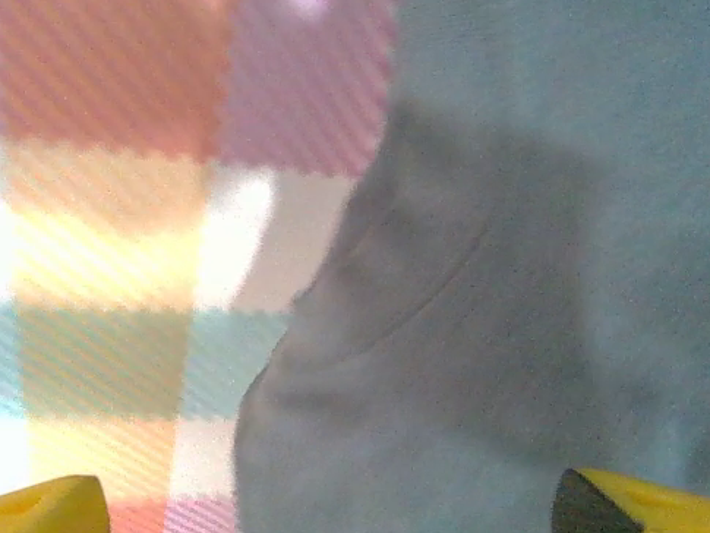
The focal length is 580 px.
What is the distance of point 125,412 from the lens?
13.20 inches

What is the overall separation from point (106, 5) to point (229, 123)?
66 millimetres

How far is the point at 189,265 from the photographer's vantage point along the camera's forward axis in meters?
0.29

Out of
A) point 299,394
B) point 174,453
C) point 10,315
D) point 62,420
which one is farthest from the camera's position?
point 174,453

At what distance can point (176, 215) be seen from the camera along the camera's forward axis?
27.2cm

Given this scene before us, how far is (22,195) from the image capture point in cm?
24.5

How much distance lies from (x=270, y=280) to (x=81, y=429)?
0.501 feet

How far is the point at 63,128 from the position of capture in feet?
0.77

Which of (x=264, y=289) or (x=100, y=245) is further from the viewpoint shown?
(x=264, y=289)

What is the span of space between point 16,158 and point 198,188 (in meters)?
0.08

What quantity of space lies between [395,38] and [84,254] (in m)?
0.17

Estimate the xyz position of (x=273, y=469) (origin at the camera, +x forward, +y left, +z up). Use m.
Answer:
(0.185, 0.027, -0.067)

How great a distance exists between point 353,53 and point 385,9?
22mm

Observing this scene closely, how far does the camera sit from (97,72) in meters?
0.23

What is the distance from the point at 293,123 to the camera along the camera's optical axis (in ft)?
0.86

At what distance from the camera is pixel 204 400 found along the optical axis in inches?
13.66

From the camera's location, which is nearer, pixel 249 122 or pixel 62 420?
pixel 249 122

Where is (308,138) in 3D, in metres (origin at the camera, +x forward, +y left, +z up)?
(0.268, 0.022, 0.059)

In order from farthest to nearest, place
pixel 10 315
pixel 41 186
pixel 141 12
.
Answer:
pixel 10 315
pixel 41 186
pixel 141 12

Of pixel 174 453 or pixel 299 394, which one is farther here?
pixel 174 453

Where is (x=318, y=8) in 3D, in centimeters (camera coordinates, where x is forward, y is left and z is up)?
(23.7, 1.5, 10.5)

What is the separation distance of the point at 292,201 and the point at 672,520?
0.23 m

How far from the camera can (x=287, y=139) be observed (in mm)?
266
